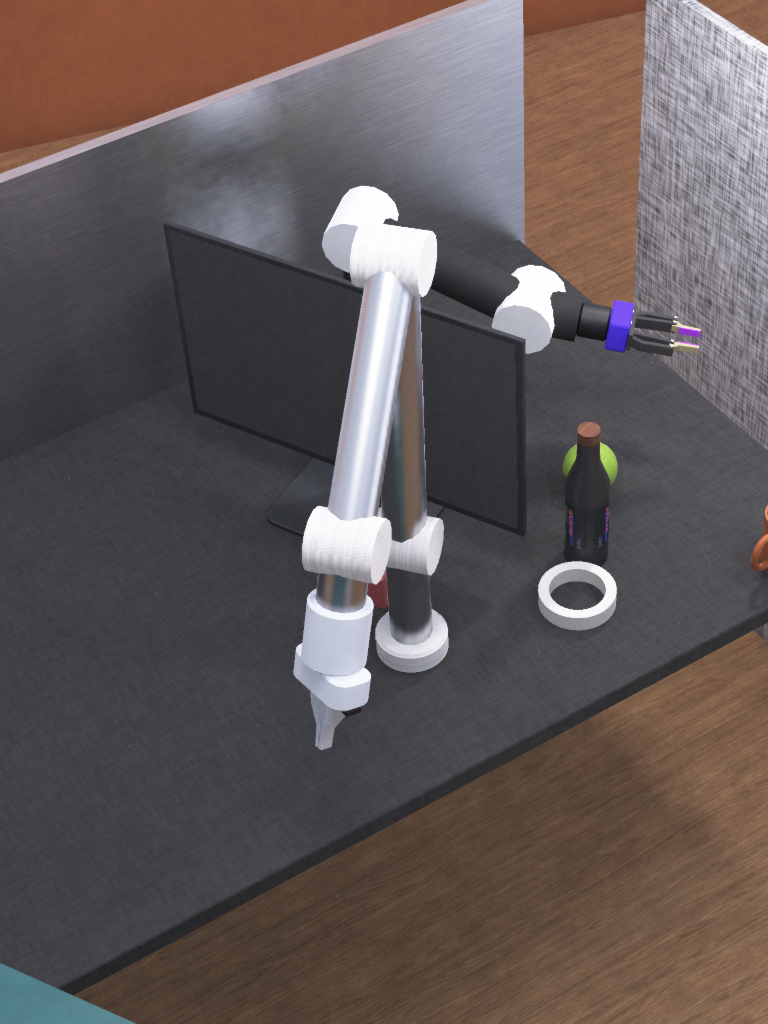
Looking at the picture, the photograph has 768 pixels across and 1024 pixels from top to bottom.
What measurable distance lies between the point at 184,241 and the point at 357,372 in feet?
1.848

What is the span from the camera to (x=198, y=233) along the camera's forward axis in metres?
2.581

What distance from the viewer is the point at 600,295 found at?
4.355 m

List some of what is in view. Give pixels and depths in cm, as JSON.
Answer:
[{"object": "monitor", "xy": [298, 368], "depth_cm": 264.3}]

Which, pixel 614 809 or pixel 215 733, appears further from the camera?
pixel 614 809

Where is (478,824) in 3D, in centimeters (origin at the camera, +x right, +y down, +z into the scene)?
(16.1, 53.2, 333.2)

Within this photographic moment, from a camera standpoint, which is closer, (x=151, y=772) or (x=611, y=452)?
(x=151, y=772)

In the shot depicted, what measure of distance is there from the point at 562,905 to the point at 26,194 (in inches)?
56.61

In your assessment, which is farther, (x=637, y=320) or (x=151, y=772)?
(x=637, y=320)

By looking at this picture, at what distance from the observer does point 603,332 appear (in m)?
2.690

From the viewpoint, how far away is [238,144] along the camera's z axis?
2.793m

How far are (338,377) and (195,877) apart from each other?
693 mm

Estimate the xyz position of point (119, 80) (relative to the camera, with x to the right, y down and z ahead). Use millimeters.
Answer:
(-659, -1075, 4872)

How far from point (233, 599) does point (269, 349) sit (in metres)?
0.344

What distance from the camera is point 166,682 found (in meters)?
2.566

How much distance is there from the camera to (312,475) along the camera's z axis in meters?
2.823

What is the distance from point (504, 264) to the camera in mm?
3175

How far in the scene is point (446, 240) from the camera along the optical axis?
3.131 metres
